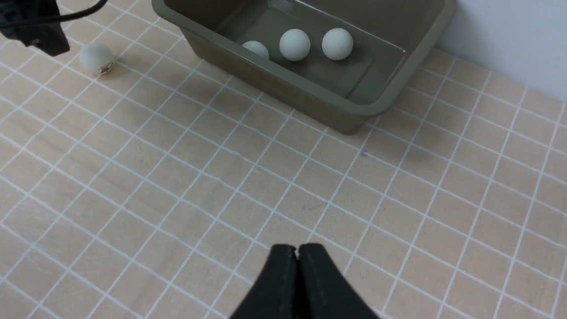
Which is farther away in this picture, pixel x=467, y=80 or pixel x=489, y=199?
pixel x=467, y=80
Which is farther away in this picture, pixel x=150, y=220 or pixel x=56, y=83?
pixel x=56, y=83
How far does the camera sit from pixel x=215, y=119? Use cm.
54.6cm
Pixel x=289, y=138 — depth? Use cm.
53.5cm
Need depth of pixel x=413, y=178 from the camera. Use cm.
51.2cm
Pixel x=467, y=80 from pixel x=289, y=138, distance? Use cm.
24.8cm
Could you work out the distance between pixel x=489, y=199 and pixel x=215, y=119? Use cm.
32.6cm
